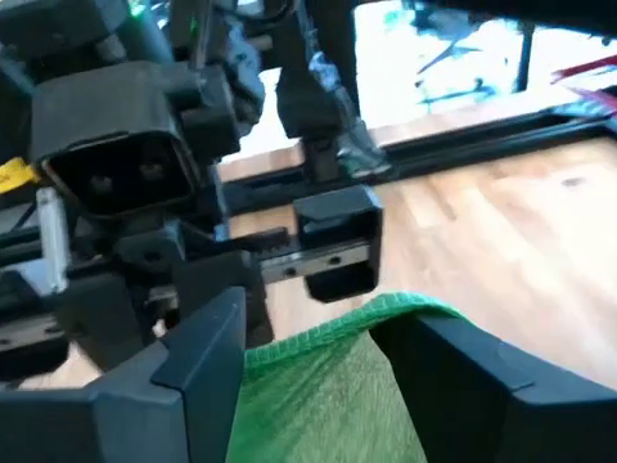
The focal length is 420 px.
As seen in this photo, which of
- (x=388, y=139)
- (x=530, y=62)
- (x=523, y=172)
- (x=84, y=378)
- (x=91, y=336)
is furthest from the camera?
(x=530, y=62)

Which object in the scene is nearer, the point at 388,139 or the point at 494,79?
the point at 388,139

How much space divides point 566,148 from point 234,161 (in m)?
0.487

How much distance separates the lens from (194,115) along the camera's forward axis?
142 millimetres

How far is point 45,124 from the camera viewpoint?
124 mm

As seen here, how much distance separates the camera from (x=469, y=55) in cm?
276.0

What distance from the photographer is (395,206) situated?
53.5 cm

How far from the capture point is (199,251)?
0.158 meters

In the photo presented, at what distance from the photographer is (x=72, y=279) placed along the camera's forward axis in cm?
14.6

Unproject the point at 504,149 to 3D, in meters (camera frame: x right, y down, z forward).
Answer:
(0.261, -0.110, 0.575)

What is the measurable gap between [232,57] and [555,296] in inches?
13.30

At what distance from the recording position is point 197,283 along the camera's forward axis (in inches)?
5.67

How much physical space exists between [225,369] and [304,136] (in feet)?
1.586

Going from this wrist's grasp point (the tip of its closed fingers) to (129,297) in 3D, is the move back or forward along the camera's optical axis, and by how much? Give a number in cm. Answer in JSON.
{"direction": "forward", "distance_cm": 3.1}

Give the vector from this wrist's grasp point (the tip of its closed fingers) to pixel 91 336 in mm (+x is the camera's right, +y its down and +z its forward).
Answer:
(-79, 18, 30)

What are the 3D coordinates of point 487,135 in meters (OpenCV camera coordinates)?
(0.256, -0.137, 0.613)

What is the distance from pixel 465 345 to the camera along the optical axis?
7.4 cm

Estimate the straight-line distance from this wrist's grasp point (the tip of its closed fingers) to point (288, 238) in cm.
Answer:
7.0

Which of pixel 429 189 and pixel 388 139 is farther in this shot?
pixel 388 139

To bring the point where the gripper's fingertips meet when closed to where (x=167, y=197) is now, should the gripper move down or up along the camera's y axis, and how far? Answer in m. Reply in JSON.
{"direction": "up", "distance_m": 0.032}

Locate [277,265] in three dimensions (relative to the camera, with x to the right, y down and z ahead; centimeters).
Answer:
(-1.3, 1.4, 16.9)

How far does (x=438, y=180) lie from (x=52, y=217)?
0.514 metres

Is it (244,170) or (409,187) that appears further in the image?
(244,170)

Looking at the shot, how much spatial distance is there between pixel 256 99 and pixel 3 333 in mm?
196

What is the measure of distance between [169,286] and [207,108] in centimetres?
6.7

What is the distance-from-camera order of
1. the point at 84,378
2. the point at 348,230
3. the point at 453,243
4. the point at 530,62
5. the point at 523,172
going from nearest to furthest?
the point at 348,230 → the point at 84,378 → the point at 453,243 → the point at 523,172 → the point at 530,62

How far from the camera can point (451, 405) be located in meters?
0.075
